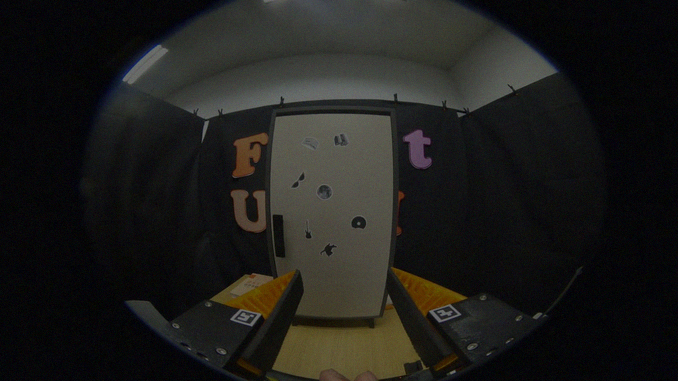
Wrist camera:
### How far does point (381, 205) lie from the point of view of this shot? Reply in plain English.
From the viewpoint of this photo, point (381, 205) is 33.4 centimetres away.

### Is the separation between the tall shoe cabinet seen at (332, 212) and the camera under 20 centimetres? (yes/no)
no

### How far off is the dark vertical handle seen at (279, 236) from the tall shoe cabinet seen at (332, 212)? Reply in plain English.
The distance from the tall shoe cabinet seen at (332, 212) to the dark vertical handle seen at (279, 236) is 11.9 centimetres.

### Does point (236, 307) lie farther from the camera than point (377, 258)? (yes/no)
no

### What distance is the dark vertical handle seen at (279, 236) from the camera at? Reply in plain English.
The camera depth at the dark vertical handle seen at (279, 236) is 33.0 centimetres.

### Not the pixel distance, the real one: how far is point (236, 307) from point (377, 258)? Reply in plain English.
The 3D distance between point (236, 307) and point (377, 258) comes to 30.8 centimetres.

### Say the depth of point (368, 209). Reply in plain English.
Measured from the camera, point (368, 209) is 33.5 centimetres away.

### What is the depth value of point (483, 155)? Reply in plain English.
Along the camera's viewing axis, point (483, 155) is 80.0 centimetres out.

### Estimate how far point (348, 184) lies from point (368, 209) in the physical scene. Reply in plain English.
The segment joining point (368, 209) and point (348, 184) has a length of 6.6 centimetres.

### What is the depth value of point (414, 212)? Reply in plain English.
Point (414, 212) sits 81.9 centimetres from the camera.

